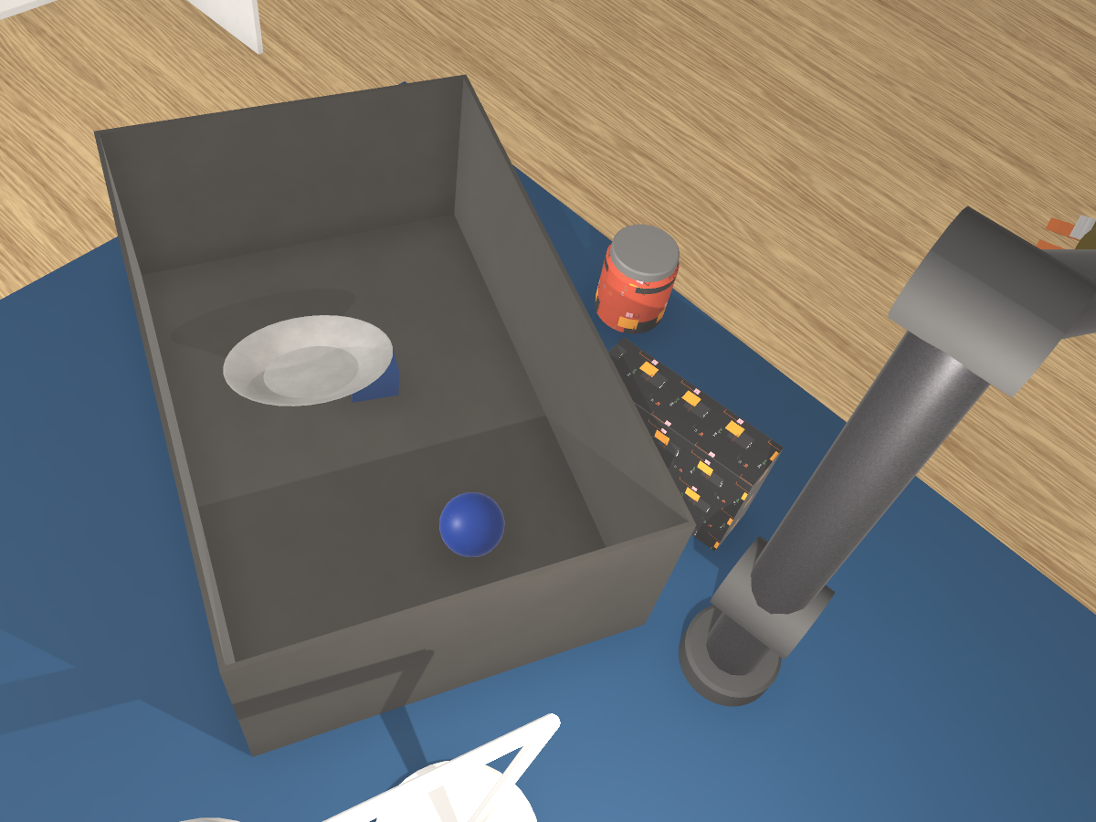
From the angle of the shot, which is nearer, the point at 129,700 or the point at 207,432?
the point at 129,700

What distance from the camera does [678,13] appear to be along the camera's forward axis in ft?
8.943

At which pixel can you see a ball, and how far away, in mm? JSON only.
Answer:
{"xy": [471, 524], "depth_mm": 1038}

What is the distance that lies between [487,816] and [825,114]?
2.148 m

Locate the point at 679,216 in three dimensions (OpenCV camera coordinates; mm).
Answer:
(290, -432, 2310)

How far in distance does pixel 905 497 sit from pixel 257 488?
2.379 ft

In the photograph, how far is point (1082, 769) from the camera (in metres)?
1.044

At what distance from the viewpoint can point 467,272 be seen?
51.27 inches

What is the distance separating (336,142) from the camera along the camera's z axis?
1183 mm

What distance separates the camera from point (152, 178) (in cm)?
112.9

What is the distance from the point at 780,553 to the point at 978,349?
312mm

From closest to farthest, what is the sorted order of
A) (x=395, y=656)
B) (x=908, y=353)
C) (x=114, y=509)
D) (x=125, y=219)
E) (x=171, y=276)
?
(x=908, y=353) < (x=395, y=656) < (x=114, y=509) < (x=125, y=219) < (x=171, y=276)

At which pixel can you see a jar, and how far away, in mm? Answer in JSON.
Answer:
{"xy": [637, 279], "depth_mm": 1200}

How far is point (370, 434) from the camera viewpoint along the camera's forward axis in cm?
115.4

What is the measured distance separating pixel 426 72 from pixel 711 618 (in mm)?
1805

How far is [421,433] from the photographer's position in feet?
3.816

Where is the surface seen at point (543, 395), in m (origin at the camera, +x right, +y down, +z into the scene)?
(-0.005, -0.018, 1.186)

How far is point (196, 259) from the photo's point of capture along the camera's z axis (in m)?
1.251

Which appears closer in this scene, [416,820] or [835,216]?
[416,820]
